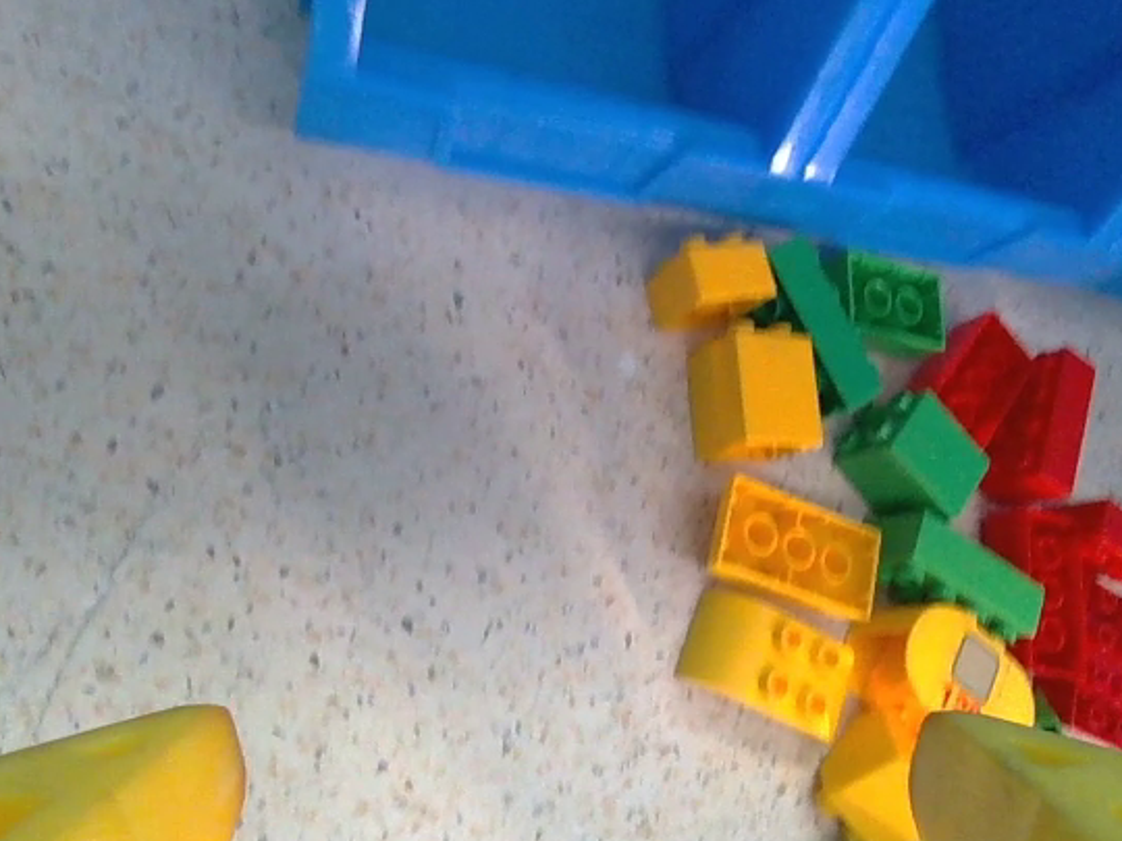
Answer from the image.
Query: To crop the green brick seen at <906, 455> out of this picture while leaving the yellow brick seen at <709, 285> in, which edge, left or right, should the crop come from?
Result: Right
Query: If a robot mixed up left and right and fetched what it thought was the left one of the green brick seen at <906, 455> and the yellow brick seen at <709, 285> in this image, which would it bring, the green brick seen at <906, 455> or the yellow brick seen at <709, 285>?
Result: The green brick
